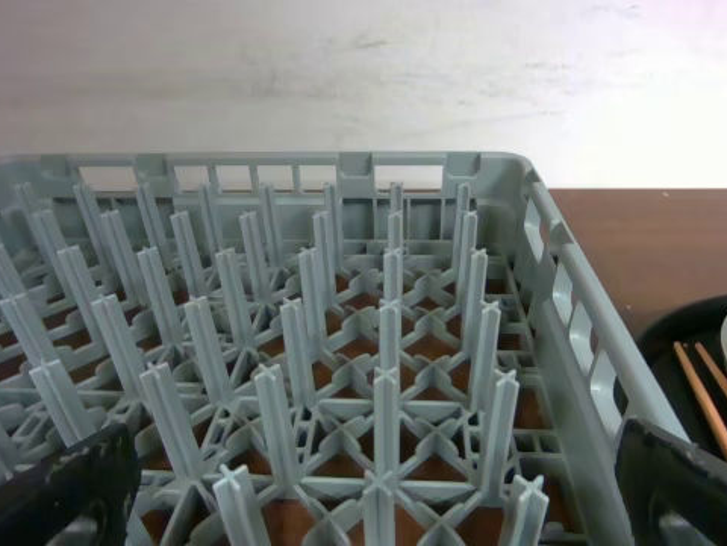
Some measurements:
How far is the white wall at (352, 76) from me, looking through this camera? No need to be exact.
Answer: 56 centimeters
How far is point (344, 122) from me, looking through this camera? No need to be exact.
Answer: 59 centimeters
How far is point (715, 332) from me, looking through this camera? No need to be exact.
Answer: 36 centimeters
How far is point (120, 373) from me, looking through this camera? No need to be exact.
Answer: 31 centimeters
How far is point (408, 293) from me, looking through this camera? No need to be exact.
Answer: 40 centimeters
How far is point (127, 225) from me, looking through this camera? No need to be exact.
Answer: 48 centimeters
